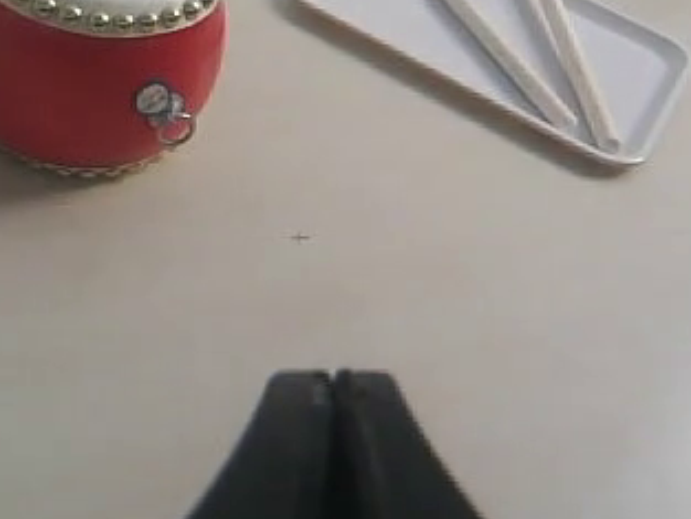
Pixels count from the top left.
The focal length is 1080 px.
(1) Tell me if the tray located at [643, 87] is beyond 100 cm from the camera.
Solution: no
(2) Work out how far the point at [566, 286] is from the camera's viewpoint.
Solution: about 57.0 cm
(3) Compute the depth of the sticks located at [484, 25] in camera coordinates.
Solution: about 72.4 cm
